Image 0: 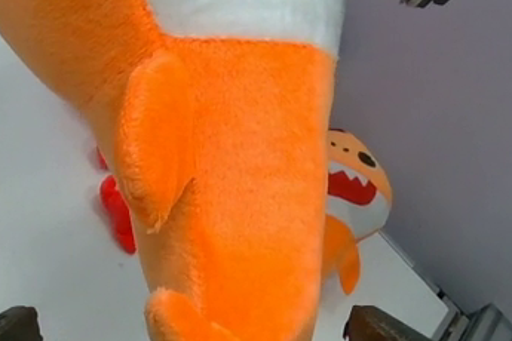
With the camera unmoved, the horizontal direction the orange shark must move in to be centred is left.
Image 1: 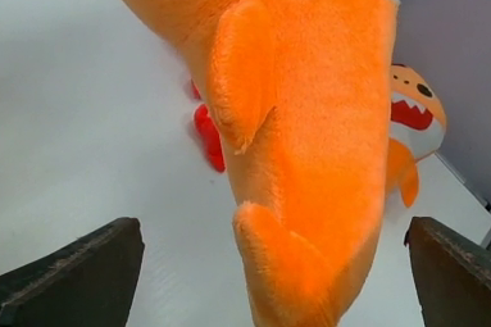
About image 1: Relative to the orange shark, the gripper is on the left.
